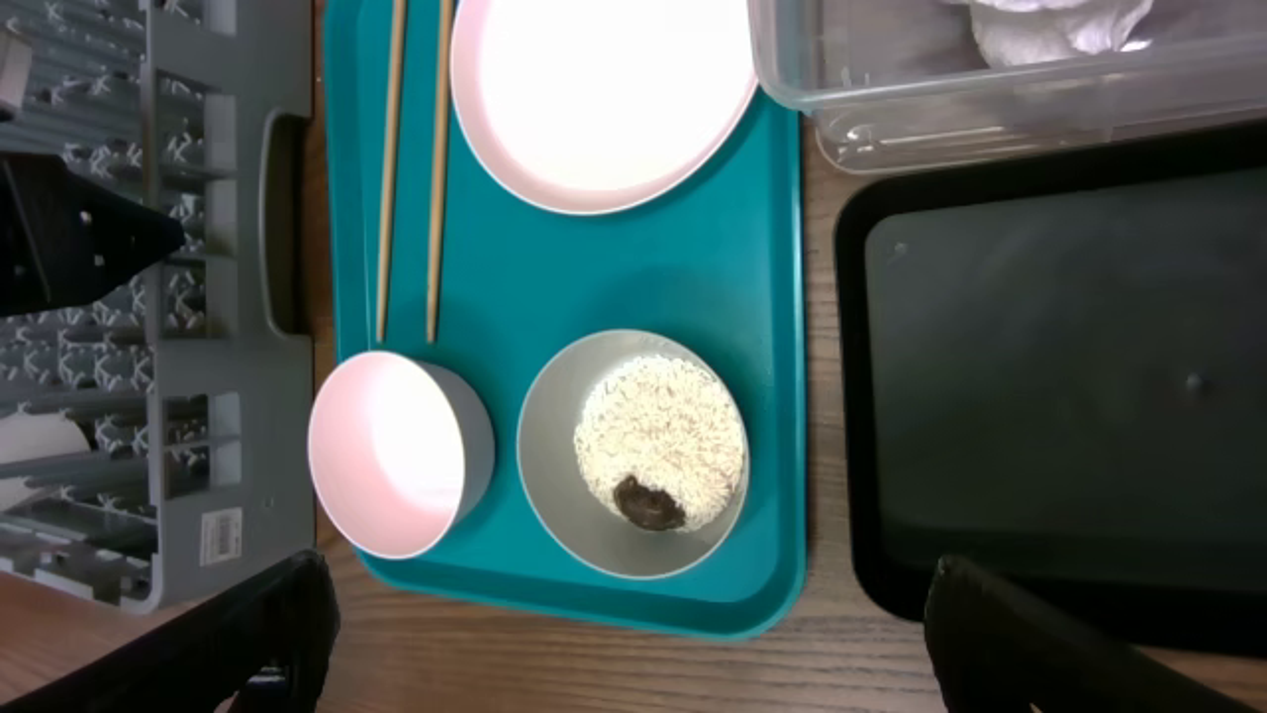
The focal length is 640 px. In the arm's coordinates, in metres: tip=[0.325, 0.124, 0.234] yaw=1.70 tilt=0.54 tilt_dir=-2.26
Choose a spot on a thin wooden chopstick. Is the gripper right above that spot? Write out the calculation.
Thin wooden chopstick: at (432, 280)
Where the gripper would land: (816, 406)
Gap right in the image ≈ -0.232 m
Gap up in the image ≈ 0.067 m
Image right, in the arm's axes = (cos(yaw), sin(yaw)) = (cos(1.70), sin(1.70)) = (-0.129, 0.992)
Image up, in the arm's axes = (-sin(yaw), cos(yaw)) = (-0.992, -0.129)
Move = gap right × image right + gap up × image up = -0.232 × (-0.129, 0.992) + 0.067 × (-0.992, -0.129) = (-0.037, -0.239) m
New position = tip + move = (0.325, 0.124) + (-0.037, -0.239) = (0.288, -0.115) m
Length of the move = √((-0.037)² + (-0.239)²) = 0.242 m
Lined up (within 0.02 m)? 0.242 ≥ 0.02, so no
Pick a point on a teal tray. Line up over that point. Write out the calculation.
Teal tray: at (680, 268)
Where the gripper would land: (816, 406)
Gap right in the image ≈ -0.071 m
Gap up in the image ≈ 0.070 m
Image right, in the arm's axes = (cos(yaw), sin(yaw)) = (cos(1.70), sin(1.70)) = (-0.129, 0.992)
Image up, in the arm's axes = (-sin(yaw), cos(yaw)) = (-0.992, -0.129)
Move = gap right × image right + gap up × image up = -0.071 × (-0.129, 0.992) + 0.070 × (-0.992, -0.129) = (-0.060, -0.079) m
New position = tip + move = (0.325, 0.124) + (-0.060, -0.079) = (0.265, 0.045) m
Length of the move = √((-0.060)² + (-0.079)²) = 0.099 m
Lined up already (within 0.02 m)? 0.099 ≥ 0.02, so no
